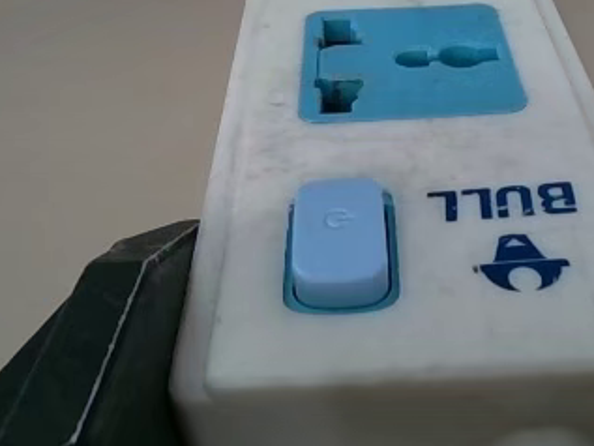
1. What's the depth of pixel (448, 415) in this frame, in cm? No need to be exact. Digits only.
7
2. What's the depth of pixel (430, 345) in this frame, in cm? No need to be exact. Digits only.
7
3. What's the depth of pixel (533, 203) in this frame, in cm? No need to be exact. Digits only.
8
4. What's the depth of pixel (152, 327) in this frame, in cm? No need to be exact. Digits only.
7
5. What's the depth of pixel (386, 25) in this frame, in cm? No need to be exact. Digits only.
12
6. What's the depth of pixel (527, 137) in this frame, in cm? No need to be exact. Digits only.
9
